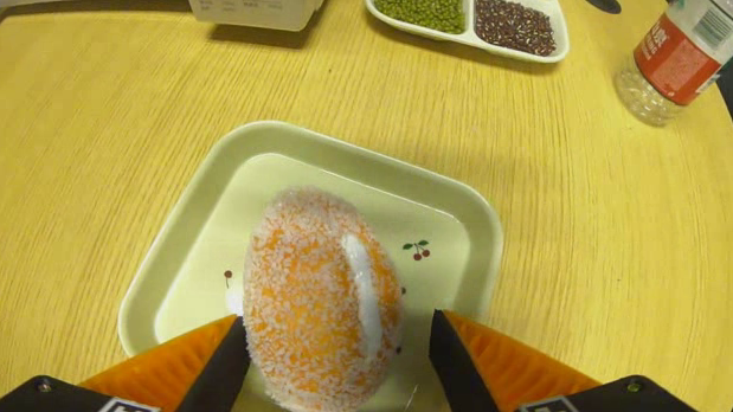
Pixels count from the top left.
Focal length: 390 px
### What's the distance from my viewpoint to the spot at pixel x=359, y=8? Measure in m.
0.245 m

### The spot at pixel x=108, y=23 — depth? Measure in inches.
8.8 in

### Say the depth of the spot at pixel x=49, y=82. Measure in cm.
19.9 cm

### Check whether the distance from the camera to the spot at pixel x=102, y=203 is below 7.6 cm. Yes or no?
no

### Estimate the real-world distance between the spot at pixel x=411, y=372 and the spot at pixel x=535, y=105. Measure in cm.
19.4 cm

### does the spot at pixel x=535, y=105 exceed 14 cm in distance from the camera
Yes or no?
yes

